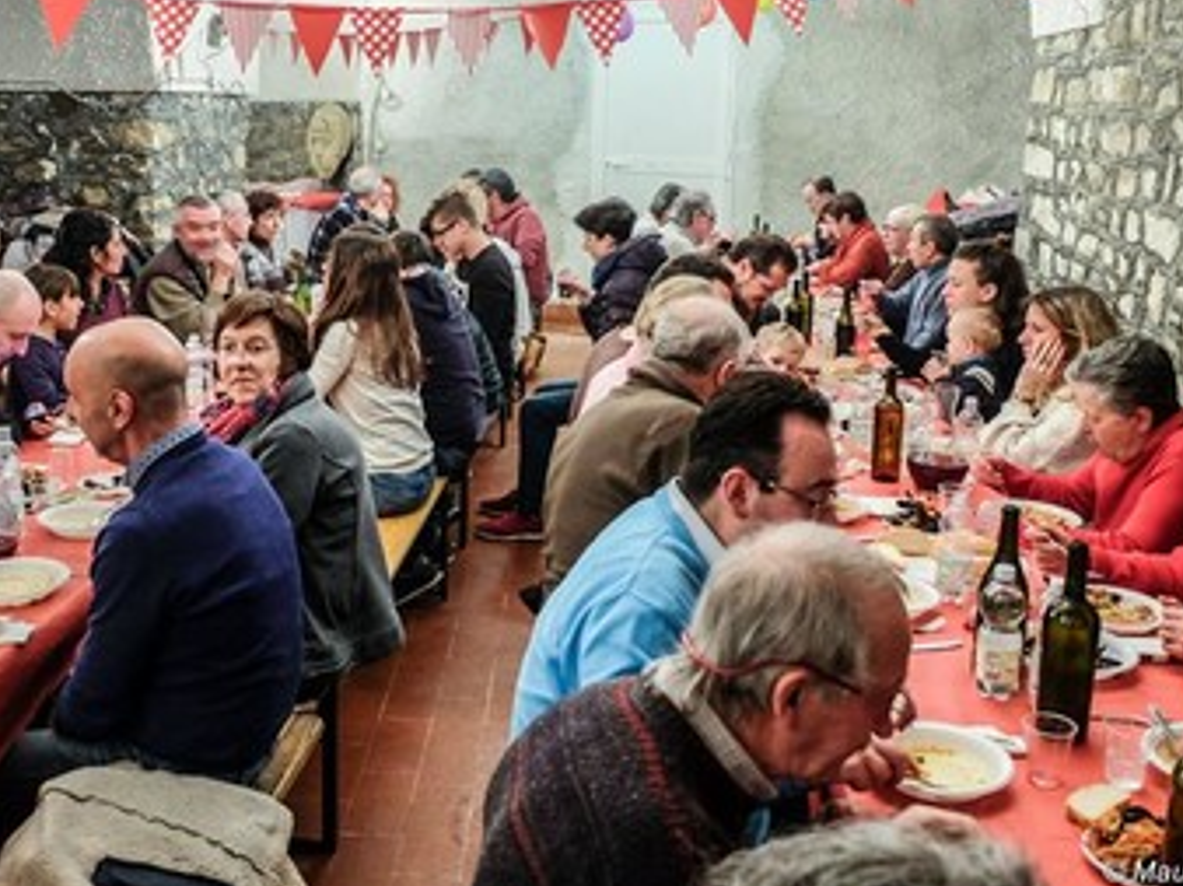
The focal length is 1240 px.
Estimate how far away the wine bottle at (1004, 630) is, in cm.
231.4
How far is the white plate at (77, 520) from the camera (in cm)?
325.4
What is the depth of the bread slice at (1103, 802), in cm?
192.8
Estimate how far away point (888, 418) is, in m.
3.814
